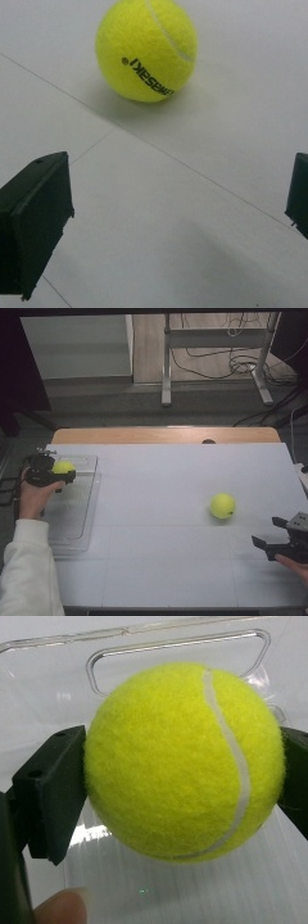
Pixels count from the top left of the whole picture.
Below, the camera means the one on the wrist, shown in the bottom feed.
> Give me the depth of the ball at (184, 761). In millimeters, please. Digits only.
77
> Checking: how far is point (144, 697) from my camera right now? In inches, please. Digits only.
3.3
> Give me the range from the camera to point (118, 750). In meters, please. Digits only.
0.084
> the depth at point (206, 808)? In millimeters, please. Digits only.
78
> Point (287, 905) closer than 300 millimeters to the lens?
yes
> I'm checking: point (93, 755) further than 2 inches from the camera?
yes
